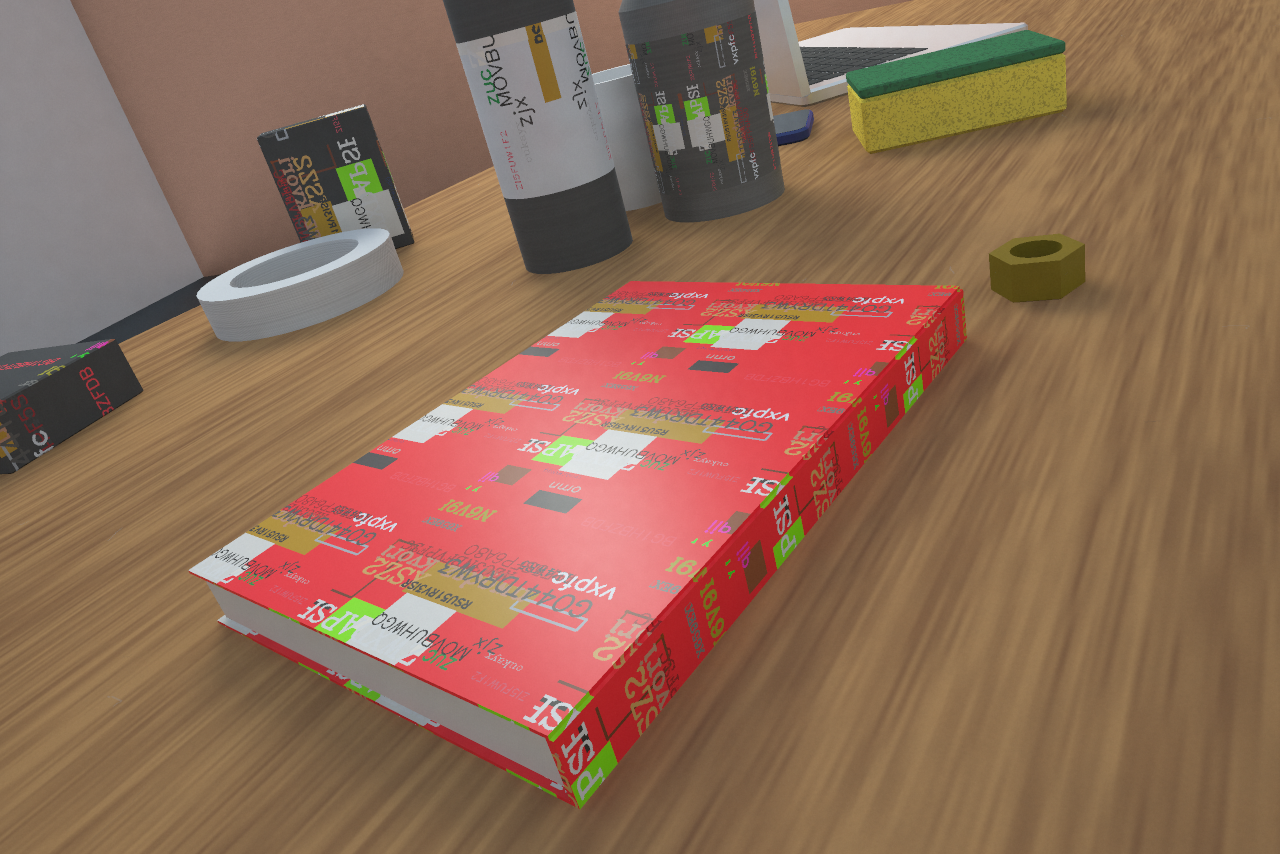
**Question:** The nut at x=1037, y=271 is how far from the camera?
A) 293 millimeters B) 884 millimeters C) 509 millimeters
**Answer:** A

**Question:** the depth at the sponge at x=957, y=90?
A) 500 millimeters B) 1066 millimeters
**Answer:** A

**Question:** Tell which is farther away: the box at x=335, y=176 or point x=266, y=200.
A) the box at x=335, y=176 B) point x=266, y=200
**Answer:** B

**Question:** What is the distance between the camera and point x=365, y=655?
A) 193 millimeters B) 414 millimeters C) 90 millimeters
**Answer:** A

